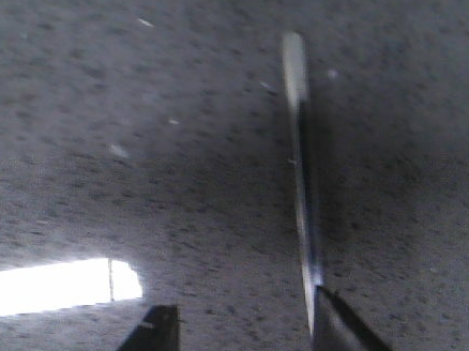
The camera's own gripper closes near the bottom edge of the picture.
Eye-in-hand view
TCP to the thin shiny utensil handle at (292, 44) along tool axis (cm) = 11.6
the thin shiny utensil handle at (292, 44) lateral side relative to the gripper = right
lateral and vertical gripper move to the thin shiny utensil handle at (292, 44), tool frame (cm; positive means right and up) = 1.7, 5.5
